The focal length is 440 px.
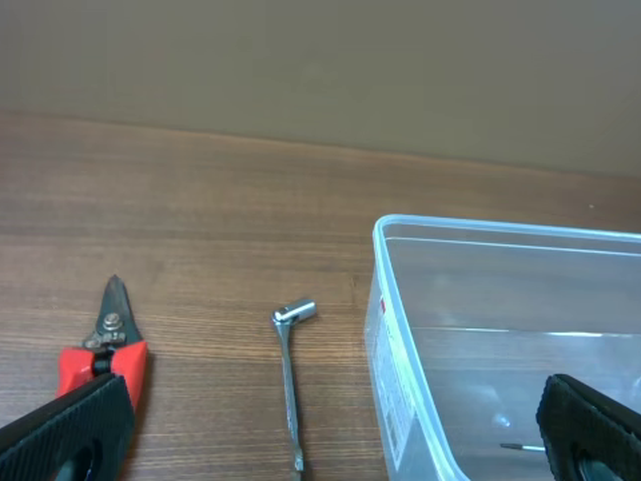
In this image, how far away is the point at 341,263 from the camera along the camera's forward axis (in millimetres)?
401

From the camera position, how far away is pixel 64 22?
51.8cm

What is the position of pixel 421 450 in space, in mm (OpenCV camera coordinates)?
(42, 87, 176)

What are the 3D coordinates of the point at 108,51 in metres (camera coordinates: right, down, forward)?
(-0.258, -0.231, 0.537)

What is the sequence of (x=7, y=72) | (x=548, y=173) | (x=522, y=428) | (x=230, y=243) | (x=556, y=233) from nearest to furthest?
(x=522, y=428) → (x=556, y=233) → (x=230, y=243) → (x=7, y=72) → (x=548, y=173)

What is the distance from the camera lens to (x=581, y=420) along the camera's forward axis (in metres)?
0.077

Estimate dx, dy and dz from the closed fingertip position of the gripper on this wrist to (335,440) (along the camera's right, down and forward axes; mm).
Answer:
(6, 86, 164)

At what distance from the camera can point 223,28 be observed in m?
0.526

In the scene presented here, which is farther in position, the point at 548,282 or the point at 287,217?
the point at 287,217

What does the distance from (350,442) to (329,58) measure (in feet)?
1.496

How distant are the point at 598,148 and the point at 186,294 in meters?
0.632

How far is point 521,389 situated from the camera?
305mm

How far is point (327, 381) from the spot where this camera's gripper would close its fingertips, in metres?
0.208

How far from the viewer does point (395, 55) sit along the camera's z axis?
1.798ft

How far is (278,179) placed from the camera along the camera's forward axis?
0.515 metres

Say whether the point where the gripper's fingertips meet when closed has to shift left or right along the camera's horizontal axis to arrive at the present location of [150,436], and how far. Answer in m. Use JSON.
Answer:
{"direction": "left", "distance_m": 0.100}

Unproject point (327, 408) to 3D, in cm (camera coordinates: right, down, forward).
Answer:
(0.5, 10.7, 27.6)

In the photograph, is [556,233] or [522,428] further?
[556,233]

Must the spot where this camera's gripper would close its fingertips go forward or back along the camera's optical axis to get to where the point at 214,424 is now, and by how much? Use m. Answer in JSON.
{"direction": "forward", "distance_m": 0.164}

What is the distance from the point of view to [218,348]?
1.001 ft

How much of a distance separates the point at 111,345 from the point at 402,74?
46.7cm

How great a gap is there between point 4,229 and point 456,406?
394 mm

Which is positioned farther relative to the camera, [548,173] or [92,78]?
[548,173]

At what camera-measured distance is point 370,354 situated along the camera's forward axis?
0.299 metres

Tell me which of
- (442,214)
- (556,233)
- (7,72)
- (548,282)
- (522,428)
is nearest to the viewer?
(522,428)

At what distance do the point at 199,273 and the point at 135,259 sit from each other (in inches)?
2.20

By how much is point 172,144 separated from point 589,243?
0.469 meters
